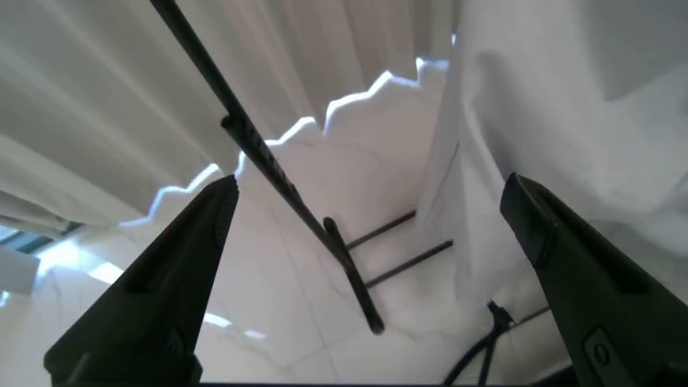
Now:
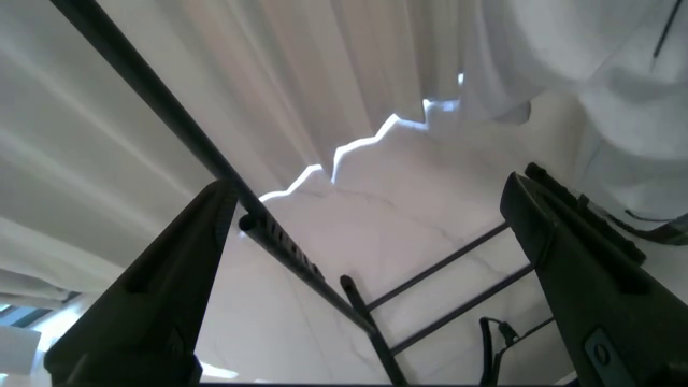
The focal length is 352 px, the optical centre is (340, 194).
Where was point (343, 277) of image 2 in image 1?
[326, 219]
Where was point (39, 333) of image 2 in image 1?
[38, 260]
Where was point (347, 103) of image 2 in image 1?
[341, 55]
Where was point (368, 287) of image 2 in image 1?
[348, 229]
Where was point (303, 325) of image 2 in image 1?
[286, 261]
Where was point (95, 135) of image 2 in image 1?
[95, 64]
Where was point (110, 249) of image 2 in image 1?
[108, 181]
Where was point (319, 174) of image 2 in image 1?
[312, 126]
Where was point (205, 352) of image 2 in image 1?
hidden
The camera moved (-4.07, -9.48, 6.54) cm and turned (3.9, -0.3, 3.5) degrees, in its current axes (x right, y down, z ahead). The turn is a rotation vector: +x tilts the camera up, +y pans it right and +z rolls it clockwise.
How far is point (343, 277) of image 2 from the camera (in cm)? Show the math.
Same point in image 1: (326, 219)
Lens distortion: small
Corrected for the turn = (326, 219) rotated by (-3.9, 0.3, -3.5) degrees = (330, 244)
Parallax in y = 244 - 277 = -33 px
Pixels from centre = 244 - 194 = 50 px
Depth = (focal length * move down - pixels from centre * move ahead) / parallax = (352 * (-9.48) - 50 * 6.54) / (-33) = (-3336.96 - 327) / (-33) = -3663.96 / (-33) = 111.0 cm
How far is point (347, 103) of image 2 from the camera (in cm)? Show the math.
Same point in image 1: (341, 55)
Lens distortion: small
Corrected for the turn = (341, 55) rotated by (-3.9, 0.3, -3.5) degrees = (335, 82)
Parallax in y = 82 - 103 = -21 px
Pixels from centre = 82 - 194 = -112 px
Depth = (focal length * move down - pixels from centre * move ahead) / parallax = (352 * (-9.48) - (-112) * 6.54) / (-21) = (-3336.96 - (-732.48)) / (-21) = -2604.48 / (-21) = 124.0 cm
